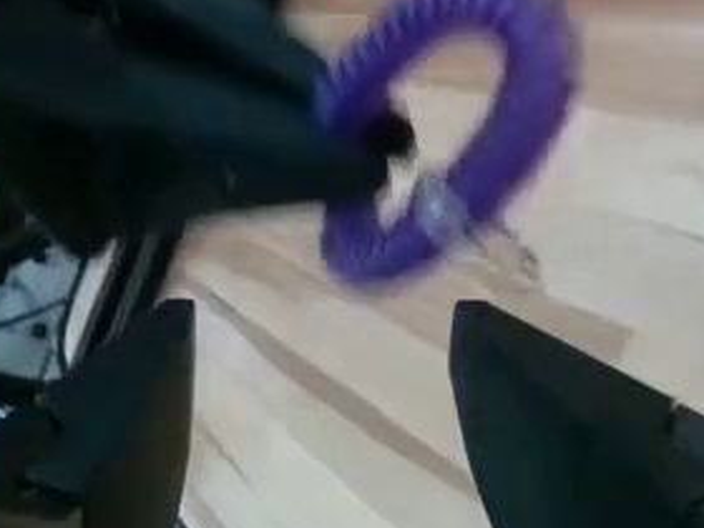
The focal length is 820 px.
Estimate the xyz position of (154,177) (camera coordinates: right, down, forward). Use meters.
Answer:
(-0.038, -0.017, 0.154)

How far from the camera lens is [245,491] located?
0.52 metres

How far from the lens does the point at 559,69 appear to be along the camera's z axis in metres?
0.10

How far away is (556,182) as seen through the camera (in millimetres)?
401

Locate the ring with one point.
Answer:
(536, 64)

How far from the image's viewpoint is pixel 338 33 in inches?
22.53

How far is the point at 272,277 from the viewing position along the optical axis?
0.56 meters

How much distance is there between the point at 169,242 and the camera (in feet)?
2.20

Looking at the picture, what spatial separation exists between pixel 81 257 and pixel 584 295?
0.26 meters

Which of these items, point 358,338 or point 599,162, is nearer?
point 599,162

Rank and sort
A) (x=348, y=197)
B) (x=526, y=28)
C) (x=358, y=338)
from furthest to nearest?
(x=358, y=338) > (x=348, y=197) > (x=526, y=28)

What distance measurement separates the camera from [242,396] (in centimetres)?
54.6

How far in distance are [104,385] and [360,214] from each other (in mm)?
67

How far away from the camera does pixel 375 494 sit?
43.5cm

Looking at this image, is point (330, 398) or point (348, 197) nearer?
point (348, 197)

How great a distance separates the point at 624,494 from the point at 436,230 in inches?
1.89

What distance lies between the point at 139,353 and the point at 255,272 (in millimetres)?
490

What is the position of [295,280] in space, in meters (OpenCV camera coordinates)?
(-0.038, 0.010, 0.536)
